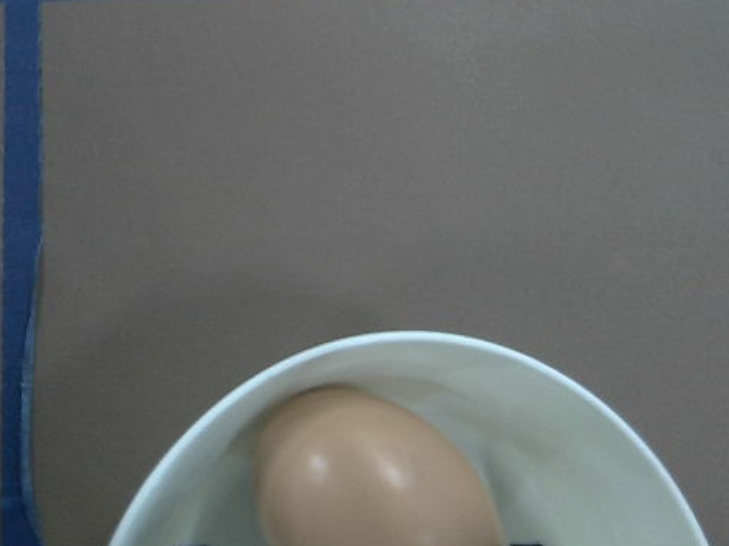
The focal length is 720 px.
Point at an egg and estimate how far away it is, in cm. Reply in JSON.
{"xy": [379, 473], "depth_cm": 14.5}
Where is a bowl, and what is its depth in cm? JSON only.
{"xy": [616, 435], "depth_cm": 15.6}
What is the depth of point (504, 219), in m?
0.21
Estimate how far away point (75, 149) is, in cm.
19.7
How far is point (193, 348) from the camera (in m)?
0.19
